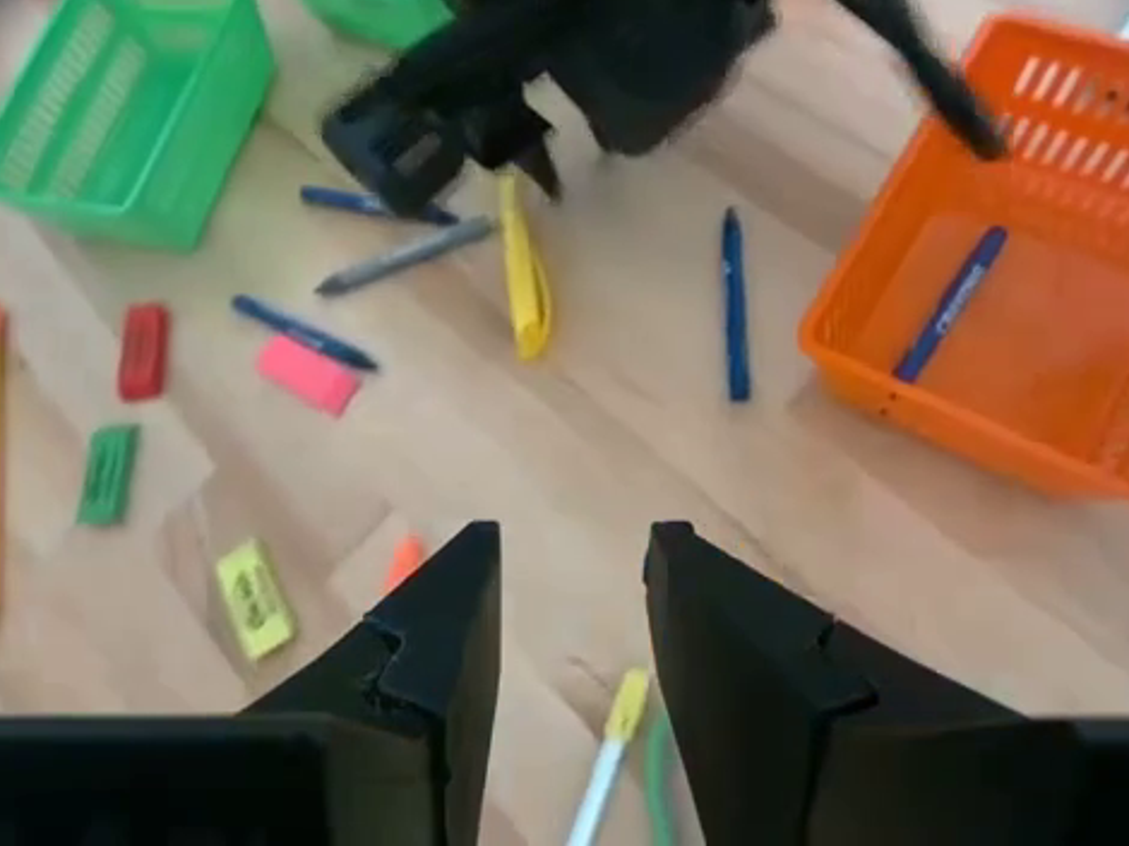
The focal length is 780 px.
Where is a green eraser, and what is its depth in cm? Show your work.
Pixel: (111, 450)
Edge pixels: (99, 524), (116, 427)
Span in the image = sqrt((116 - 99)^2 + (524 - 427)^2) = 98 px
Real span ≈ 4.7 cm
Distance from the camera = focal length * real span / span in the image = 780 * 4.7 / 98 = 37.4 cm
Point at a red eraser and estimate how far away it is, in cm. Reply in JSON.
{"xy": [291, 364], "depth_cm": 36.3}
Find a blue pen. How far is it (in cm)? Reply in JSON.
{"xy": [959, 292], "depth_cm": 29.6}
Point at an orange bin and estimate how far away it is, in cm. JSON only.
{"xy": [1082, 378], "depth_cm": 27.9}
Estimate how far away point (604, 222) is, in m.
0.354
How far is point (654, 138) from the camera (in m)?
0.245
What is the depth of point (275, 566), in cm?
33.2
